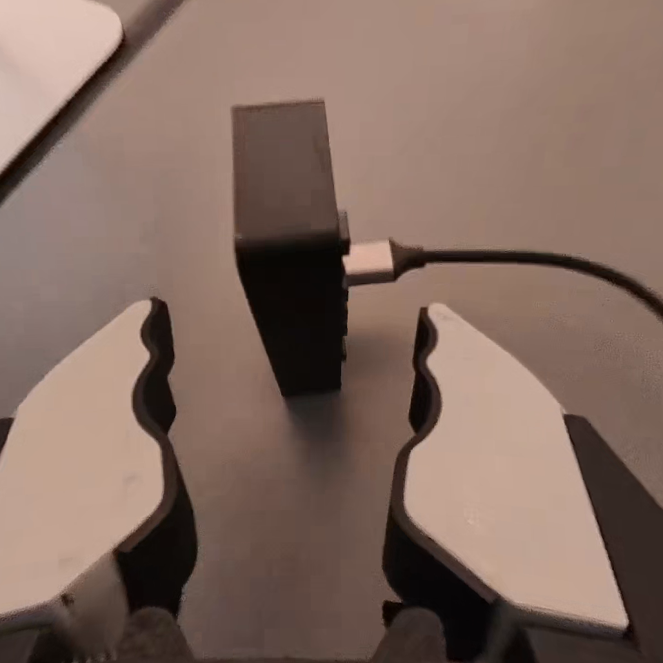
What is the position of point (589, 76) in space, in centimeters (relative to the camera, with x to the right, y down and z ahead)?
(12.7, -12.7, 27.4)

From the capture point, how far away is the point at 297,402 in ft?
0.69

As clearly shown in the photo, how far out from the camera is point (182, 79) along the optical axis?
285mm

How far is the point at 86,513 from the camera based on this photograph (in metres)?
0.07

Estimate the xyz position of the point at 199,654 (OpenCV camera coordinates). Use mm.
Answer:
(-46, 111, 173)

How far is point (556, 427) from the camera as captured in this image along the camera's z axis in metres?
0.09

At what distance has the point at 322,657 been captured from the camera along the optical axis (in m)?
0.17

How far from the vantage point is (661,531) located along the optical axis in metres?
0.07

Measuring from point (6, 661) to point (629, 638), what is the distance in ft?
0.23

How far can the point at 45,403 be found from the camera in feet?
0.29

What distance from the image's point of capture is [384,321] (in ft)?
0.73

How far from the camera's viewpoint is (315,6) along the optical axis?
0.30 m

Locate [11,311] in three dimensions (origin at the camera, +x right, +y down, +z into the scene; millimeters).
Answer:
(-149, -9, 229)
